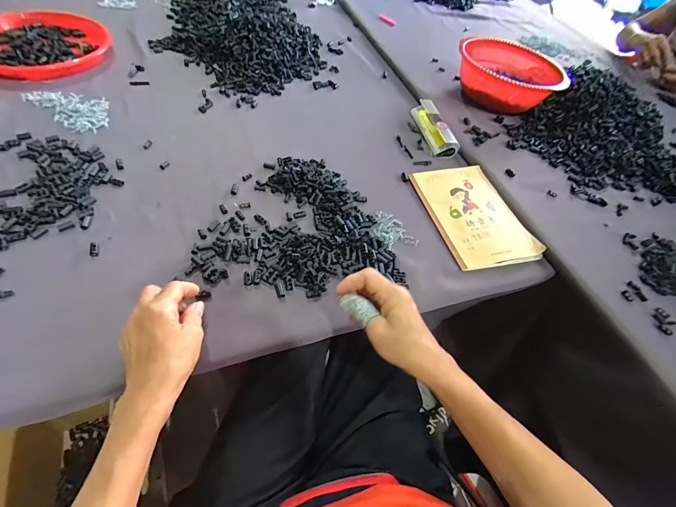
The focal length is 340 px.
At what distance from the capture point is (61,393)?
35.8cm

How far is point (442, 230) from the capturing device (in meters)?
0.536

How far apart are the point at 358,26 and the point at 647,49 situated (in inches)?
36.95

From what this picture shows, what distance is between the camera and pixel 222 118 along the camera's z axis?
64.2 centimetres

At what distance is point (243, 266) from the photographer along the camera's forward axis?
443 millimetres

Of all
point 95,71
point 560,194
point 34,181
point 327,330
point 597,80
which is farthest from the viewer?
point 597,80

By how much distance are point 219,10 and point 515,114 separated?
76.4 centimetres

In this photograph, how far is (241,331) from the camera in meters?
0.395

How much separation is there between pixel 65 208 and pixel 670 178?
106.2cm

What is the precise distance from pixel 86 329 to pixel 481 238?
1.776 feet

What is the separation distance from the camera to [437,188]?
587mm

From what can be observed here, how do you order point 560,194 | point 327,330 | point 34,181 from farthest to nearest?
point 560,194 → point 34,181 → point 327,330

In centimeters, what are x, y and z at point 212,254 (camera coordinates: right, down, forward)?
(-16.5, 0.1, 44.3)

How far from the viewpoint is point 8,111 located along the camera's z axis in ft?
1.852

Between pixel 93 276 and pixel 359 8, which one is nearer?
pixel 93 276

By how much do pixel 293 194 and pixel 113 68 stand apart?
514mm

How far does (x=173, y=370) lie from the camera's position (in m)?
0.293

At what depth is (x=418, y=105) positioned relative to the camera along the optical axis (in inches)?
30.22

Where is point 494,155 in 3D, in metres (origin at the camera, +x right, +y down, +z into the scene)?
(0.310, -0.195, 0.668)

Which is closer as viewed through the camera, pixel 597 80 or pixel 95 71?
pixel 95 71

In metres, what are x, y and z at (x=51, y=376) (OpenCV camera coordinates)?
(-0.305, 0.131, 0.358)

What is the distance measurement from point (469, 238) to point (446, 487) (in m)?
0.339

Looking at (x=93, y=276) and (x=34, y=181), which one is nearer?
(x=93, y=276)
